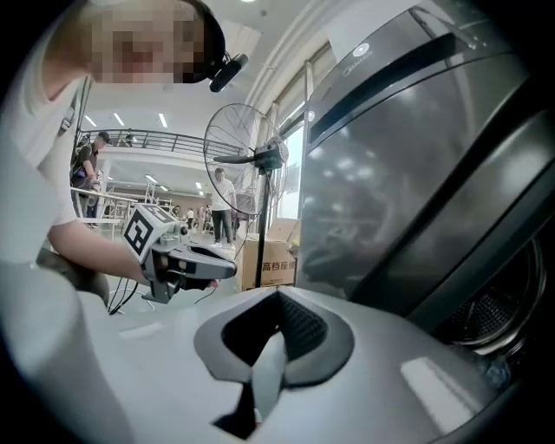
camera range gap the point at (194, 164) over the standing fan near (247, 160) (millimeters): 3250
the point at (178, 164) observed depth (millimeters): 3739
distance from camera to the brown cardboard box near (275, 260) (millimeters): 1050
